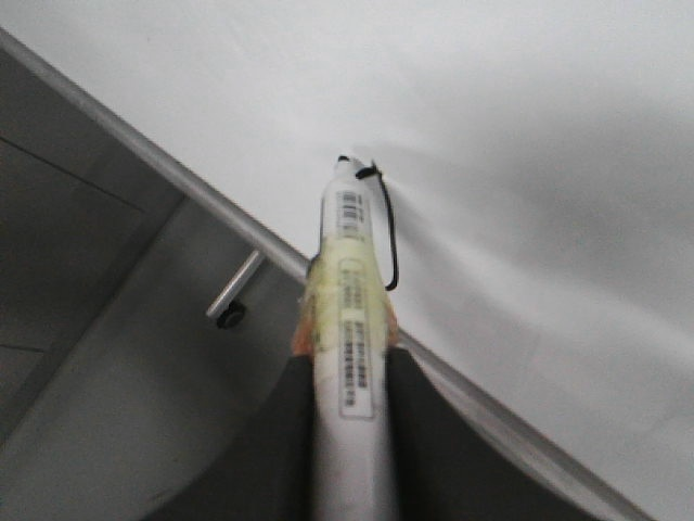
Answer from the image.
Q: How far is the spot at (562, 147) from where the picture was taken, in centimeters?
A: 12.2
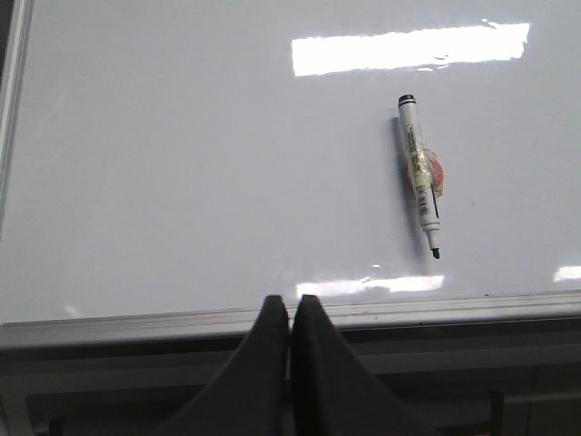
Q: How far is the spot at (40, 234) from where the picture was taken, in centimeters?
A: 34.8
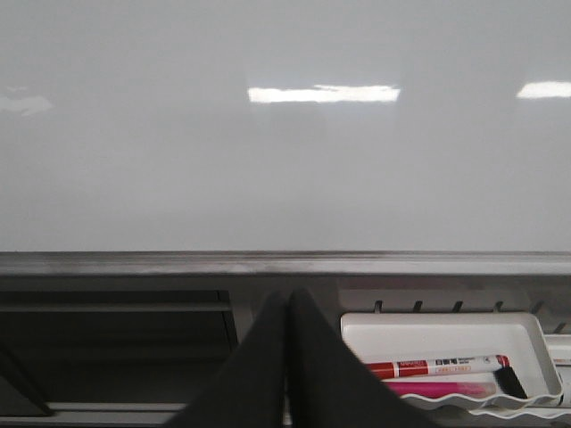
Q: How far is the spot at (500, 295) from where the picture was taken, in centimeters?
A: 42.9
